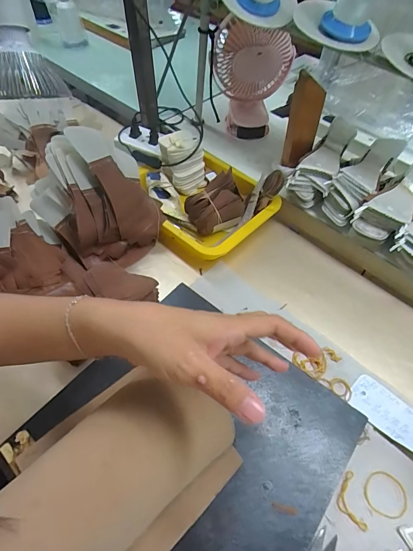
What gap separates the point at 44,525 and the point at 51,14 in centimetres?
127.5

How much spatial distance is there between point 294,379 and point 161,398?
20.7cm

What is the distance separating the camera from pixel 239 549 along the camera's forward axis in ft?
1.051

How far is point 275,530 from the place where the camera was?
1.079 ft

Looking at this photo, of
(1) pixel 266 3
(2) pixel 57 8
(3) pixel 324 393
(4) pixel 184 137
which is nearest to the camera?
(3) pixel 324 393

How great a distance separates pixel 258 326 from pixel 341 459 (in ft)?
0.761

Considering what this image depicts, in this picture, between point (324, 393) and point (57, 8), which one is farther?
point (57, 8)

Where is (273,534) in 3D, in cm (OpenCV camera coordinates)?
(6.5, 25.3, 32.7)

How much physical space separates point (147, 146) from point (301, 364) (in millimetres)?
518

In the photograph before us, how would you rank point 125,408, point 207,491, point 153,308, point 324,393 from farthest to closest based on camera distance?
point 324,393 → point 207,491 → point 125,408 → point 153,308

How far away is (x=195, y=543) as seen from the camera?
0.321m

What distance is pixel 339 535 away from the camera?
13.49 inches

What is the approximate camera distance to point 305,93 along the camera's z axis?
0.501 meters

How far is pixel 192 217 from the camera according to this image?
566 mm

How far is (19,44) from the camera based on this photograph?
33.8cm

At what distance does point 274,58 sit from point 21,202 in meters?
0.559

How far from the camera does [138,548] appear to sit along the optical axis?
308 mm

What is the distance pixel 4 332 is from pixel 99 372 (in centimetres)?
14.9

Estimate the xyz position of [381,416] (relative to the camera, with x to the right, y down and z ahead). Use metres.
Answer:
(0.215, 0.172, 0.409)

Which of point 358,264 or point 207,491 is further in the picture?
point 358,264

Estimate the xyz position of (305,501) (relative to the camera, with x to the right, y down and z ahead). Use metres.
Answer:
(0.102, 0.232, 0.344)

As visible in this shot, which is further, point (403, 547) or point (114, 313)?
point (403, 547)

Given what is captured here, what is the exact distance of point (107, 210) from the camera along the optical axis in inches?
19.88
